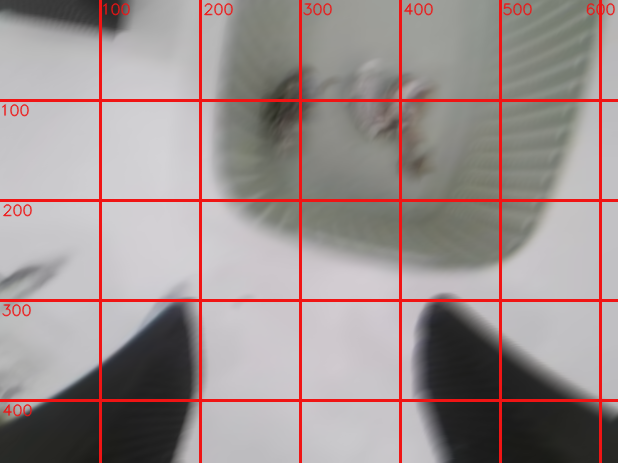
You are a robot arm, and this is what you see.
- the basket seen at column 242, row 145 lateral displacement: left: 3.0 cm
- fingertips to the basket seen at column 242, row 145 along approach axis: 13.9 cm
